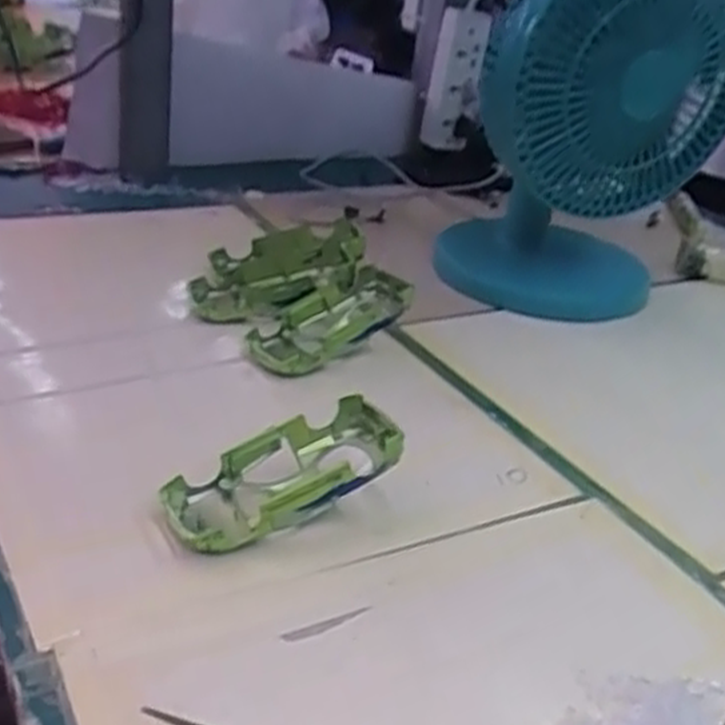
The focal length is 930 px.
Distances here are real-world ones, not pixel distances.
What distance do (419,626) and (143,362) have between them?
276 millimetres

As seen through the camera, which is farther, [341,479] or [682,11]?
[682,11]

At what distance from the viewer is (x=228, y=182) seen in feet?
3.320

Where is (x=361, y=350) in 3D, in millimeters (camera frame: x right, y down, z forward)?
(-1, -9, 675)

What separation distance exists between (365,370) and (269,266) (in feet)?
0.473

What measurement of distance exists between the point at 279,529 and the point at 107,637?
0.347 ft

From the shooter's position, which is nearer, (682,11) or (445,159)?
(682,11)

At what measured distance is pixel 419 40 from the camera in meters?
1.130

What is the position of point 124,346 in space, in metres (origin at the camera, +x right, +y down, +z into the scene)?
(-0.165, -0.011, 0.643)

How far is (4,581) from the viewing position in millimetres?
440

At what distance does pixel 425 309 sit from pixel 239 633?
1.326ft

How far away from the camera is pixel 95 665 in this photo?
0.405 meters

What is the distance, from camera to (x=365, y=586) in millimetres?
468

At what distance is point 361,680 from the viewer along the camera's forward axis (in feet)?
1.372

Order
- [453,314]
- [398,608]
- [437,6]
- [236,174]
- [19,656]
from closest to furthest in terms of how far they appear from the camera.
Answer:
[19,656], [398,608], [453,314], [236,174], [437,6]

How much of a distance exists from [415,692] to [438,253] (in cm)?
49.2

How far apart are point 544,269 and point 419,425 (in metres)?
0.313

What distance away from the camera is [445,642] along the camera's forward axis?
443 millimetres

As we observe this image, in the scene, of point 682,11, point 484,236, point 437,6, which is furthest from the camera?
point 437,6

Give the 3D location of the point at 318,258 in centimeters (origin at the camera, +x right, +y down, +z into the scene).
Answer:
(-3.6, -8.6, 76.2)

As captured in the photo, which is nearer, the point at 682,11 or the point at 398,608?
the point at 398,608

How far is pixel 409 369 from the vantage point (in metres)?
0.672

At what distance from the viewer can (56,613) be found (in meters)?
0.420
